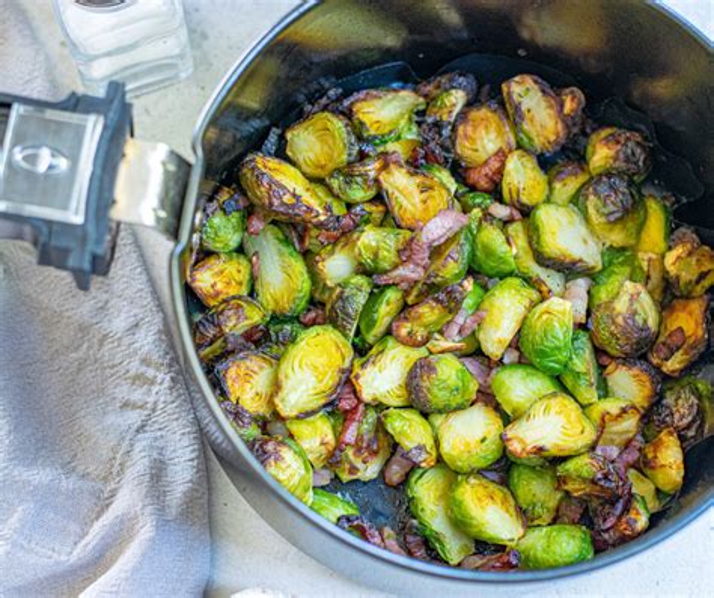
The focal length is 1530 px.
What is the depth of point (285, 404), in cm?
57.2
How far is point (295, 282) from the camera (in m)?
0.593
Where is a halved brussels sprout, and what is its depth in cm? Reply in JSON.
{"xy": [437, 512], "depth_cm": 57.7}
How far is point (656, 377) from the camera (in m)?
0.594
